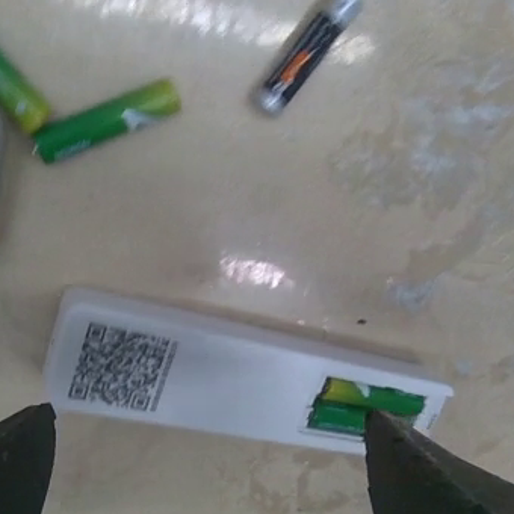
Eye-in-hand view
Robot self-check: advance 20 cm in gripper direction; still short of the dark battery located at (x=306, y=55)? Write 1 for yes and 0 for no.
0
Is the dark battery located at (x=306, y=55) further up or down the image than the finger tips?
up
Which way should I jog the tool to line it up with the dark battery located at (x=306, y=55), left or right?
right
